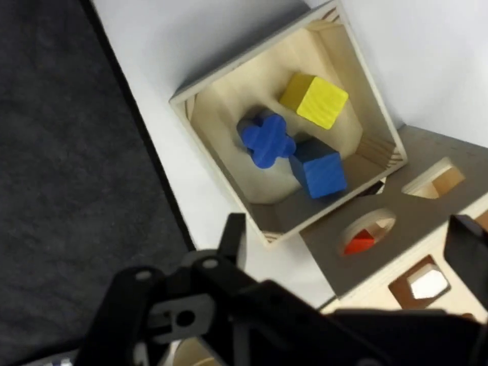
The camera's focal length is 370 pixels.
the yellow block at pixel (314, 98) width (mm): 29
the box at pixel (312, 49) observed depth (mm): 307
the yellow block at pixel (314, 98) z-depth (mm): 262
